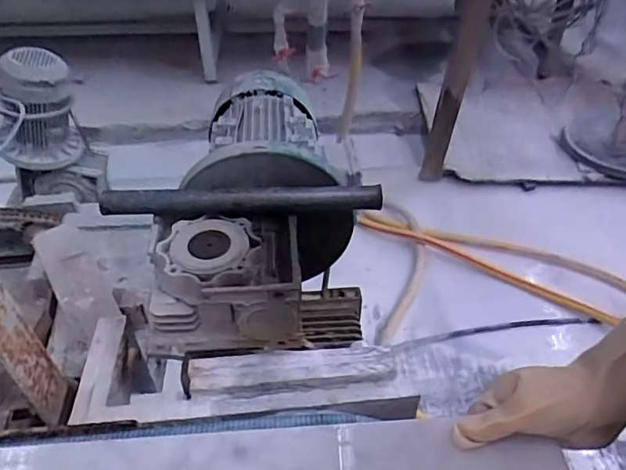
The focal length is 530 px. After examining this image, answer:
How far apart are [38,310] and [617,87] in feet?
6.769

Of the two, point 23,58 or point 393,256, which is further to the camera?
point 393,256

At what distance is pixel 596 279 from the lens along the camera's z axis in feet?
5.691

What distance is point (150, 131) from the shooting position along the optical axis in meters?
2.367

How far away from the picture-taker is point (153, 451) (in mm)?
416

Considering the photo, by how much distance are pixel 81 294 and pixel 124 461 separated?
347 millimetres

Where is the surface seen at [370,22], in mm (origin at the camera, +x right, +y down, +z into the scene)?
(261, -965, 2392)

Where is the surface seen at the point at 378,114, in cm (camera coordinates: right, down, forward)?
(31.7, -58.2, 255.4)

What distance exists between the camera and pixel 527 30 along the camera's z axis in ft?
4.889

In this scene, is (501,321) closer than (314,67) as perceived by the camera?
Yes

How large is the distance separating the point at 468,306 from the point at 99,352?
1304 millimetres

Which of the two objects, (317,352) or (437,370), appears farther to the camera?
(437,370)

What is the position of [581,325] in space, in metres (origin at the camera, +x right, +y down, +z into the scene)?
(0.728, 0.246, 1.431)

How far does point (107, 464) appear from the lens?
408mm

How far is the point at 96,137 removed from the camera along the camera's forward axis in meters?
2.083

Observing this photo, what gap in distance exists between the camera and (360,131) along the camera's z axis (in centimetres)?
252.9

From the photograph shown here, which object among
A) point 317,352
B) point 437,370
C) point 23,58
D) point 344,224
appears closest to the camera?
point 317,352

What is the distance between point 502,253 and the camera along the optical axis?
1.789 meters

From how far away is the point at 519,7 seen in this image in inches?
54.18

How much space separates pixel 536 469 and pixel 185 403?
12.12 inches

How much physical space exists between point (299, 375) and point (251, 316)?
0.081m

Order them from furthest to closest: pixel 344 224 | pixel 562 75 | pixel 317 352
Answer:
pixel 562 75 → pixel 344 224 → pixel 317 352

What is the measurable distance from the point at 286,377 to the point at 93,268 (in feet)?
1.271
